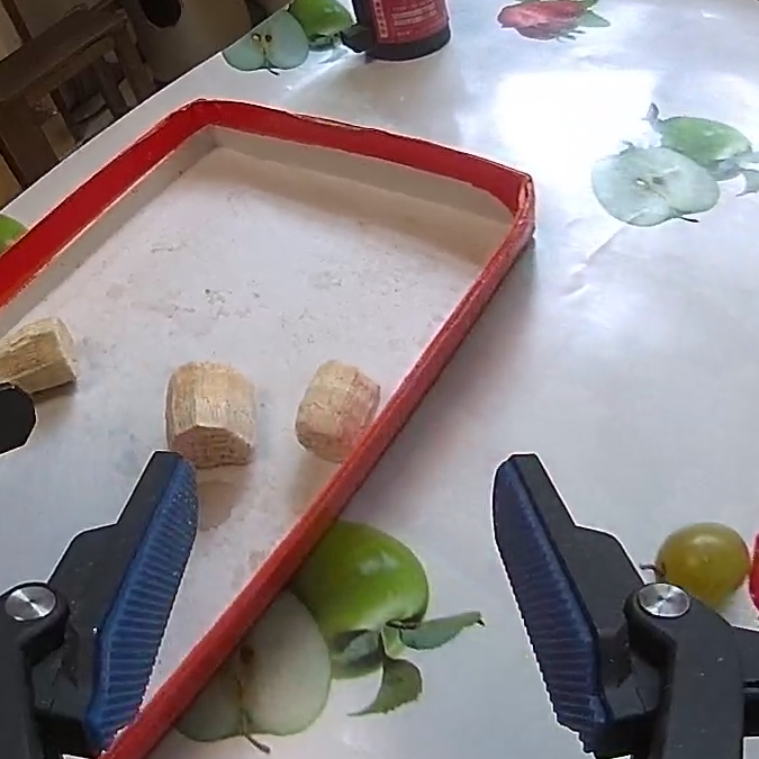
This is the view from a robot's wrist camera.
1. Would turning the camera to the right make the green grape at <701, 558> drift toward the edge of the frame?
no
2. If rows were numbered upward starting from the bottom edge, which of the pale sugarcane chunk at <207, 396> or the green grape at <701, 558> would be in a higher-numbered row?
the pale sugarcane chunk
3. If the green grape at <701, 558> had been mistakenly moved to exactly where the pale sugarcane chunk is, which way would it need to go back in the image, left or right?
right
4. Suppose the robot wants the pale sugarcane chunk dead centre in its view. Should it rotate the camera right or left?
left
